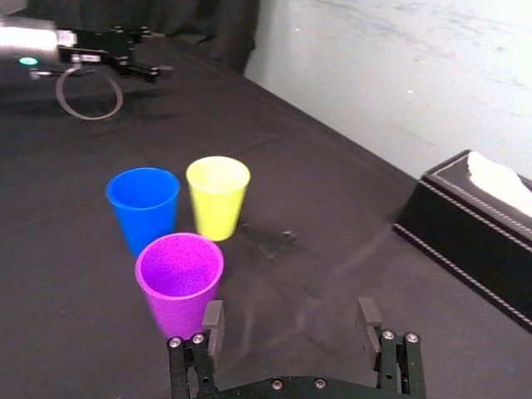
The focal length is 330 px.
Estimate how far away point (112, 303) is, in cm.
30.6
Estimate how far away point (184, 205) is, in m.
0.42
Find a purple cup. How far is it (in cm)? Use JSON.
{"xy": [180, 278], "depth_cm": 30.5}
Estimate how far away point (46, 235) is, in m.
0.35
